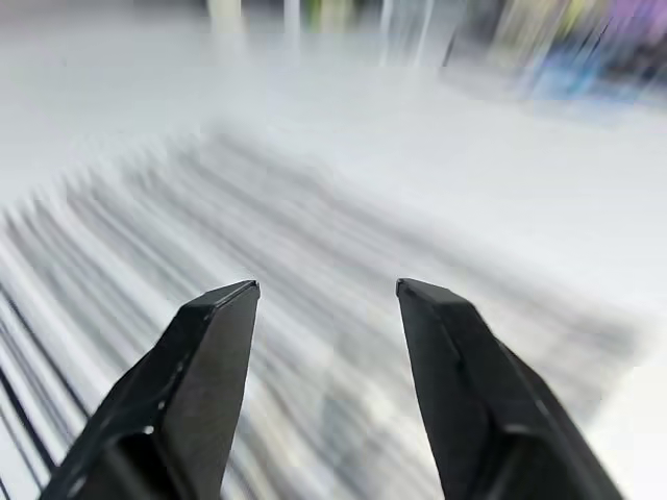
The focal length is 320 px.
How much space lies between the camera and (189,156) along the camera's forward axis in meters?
0.289

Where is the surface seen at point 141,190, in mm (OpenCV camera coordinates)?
(-151, -63, 253)

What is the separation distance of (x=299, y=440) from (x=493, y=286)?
137 mm

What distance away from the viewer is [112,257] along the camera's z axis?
0.203 meters

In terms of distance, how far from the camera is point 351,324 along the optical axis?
170mm

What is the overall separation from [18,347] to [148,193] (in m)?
0.137

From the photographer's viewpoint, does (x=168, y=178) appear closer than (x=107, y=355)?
No

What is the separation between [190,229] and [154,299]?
6.2 cm

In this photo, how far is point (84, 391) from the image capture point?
143 mm

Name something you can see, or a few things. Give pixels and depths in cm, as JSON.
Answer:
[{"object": "striped cloth", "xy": [157, 271], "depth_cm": 19.5}]

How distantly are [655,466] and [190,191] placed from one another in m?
0.313

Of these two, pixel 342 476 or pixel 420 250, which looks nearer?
pixel 342 476

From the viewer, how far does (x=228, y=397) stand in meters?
0.077

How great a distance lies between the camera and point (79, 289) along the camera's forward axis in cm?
18.5

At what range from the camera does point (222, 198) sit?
0.248 meters

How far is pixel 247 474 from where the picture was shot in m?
0.122

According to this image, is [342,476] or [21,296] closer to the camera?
[342,476]

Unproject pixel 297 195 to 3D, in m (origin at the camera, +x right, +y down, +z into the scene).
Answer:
(-0.027, -0.059, 0.252)
